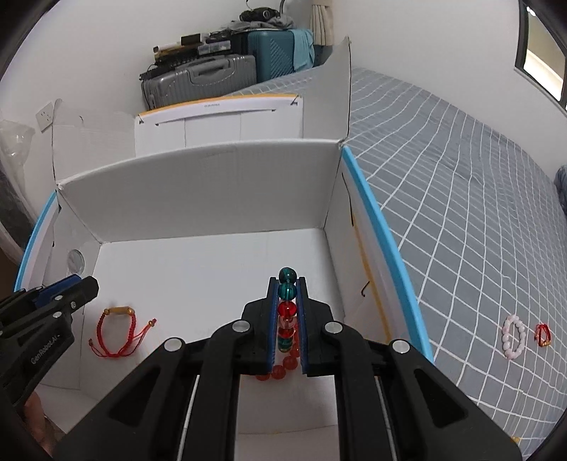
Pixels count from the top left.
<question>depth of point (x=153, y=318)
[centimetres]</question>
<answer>18.6 centimetres.</answer>
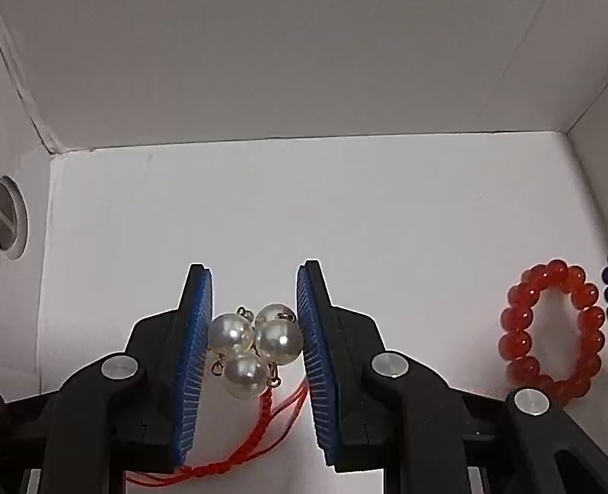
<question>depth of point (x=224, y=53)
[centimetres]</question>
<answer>17.6 centimetres.</answer>
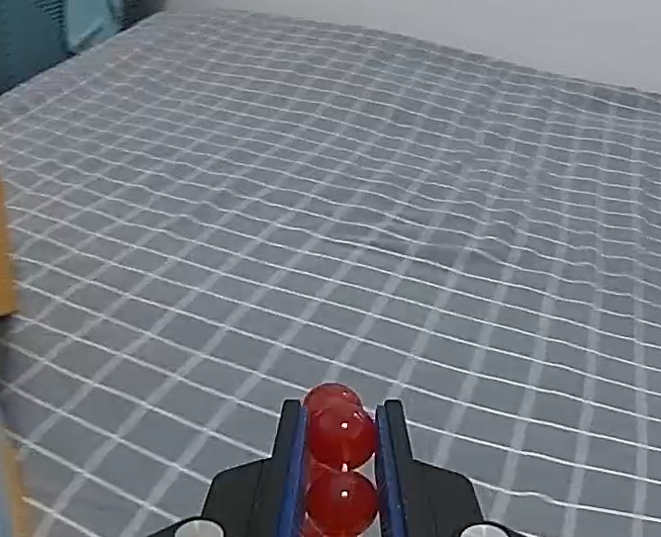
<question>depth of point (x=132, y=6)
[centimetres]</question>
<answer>124.0 centimetres.</answer>
